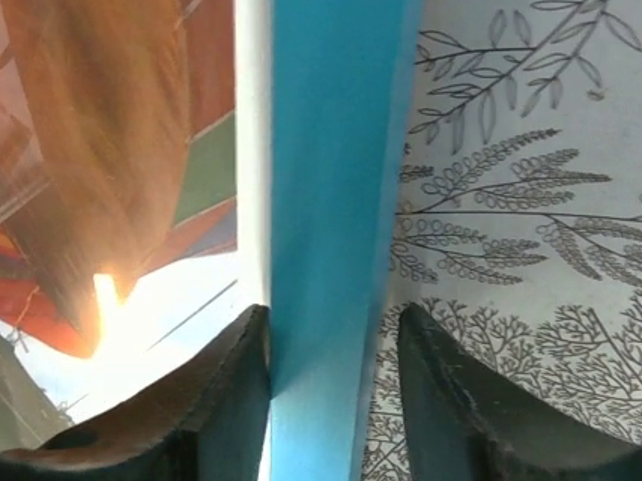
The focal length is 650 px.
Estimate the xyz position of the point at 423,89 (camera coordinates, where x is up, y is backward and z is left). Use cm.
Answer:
(2.9, -12.3, -2.0)

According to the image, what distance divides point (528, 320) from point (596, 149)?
4.4cm

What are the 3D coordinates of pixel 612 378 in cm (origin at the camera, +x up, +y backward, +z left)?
(-3.2, -14.8, -6.7)

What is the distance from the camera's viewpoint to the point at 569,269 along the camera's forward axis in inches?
5.34

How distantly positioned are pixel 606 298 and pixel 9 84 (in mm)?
141

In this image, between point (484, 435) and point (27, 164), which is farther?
point (27, 164)

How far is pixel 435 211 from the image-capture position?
0.137 meters

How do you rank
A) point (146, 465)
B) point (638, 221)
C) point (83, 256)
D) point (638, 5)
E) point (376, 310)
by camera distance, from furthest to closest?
point (83, 256), point (376, 310), point (638, 221), point (638, 5), point (146, 465)

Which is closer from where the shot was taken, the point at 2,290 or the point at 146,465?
the point at 146,465

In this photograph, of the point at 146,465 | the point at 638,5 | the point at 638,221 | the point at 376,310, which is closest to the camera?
the point at 146,465

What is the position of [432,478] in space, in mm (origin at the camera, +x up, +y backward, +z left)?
(-36, -98, -17)

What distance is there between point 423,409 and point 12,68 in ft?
0.381

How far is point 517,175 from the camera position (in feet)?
0.418

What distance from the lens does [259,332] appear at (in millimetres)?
129

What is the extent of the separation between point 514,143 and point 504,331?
0.047m

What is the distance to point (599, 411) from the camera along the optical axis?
6.06 inches

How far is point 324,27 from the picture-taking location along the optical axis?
116mm

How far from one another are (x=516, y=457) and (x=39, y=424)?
0.204 metres

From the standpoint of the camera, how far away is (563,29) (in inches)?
4.35

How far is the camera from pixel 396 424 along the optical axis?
0.176m

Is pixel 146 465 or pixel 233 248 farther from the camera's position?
pixel 233 248

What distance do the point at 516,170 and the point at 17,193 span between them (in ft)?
0.404

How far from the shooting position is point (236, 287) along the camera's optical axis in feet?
0.540
